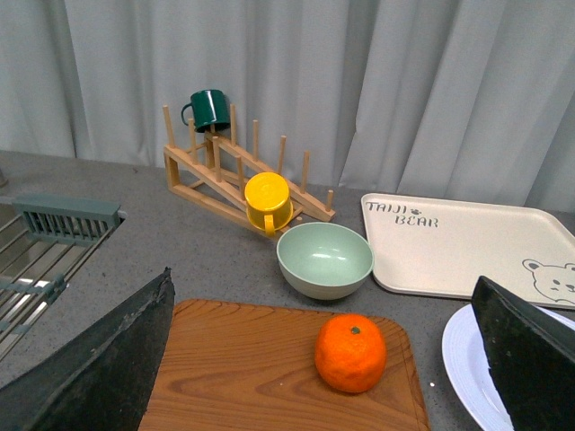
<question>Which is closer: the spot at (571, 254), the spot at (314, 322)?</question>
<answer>It's the spot at (314, 322).</answer>
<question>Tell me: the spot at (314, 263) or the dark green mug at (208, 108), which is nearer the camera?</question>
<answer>The spot at (314, 263) sits closer.</answer>
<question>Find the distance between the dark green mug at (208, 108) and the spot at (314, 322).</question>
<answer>My estimate is 0.445 m.</answer>
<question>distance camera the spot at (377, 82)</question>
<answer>0.640 m.</answer>
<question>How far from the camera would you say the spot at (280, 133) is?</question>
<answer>The depth is 0.726 m.</answer>
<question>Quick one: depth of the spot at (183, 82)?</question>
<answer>Around 0.694 m.</answer>
